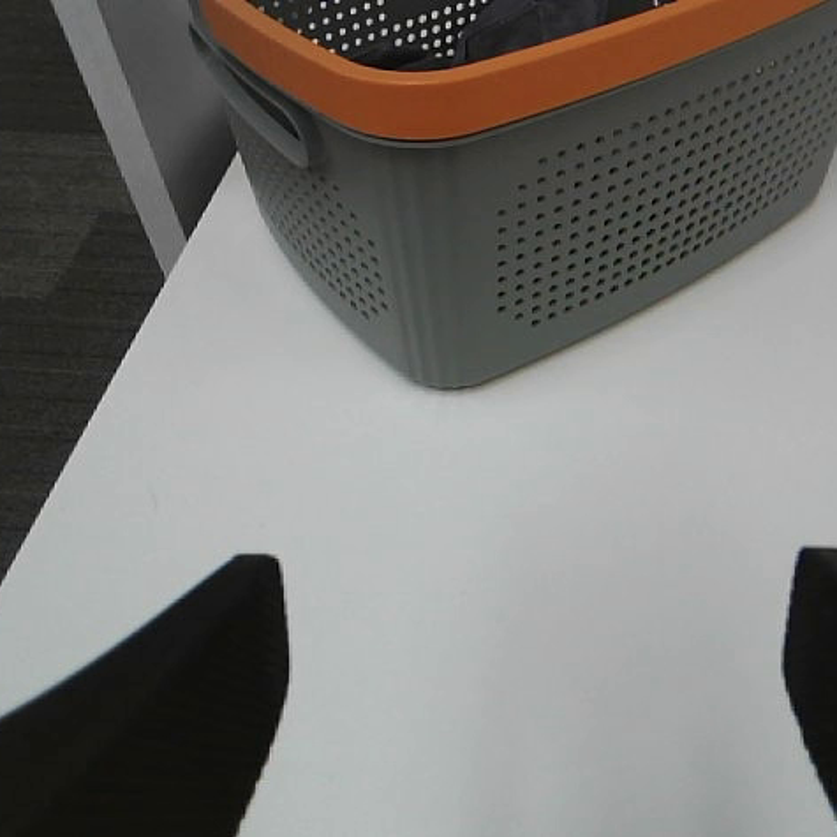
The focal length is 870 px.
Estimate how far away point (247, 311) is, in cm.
52.0
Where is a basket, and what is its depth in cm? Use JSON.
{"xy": [480, 212], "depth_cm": 37.9}
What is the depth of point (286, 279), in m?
0.539
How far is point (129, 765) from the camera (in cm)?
7.7
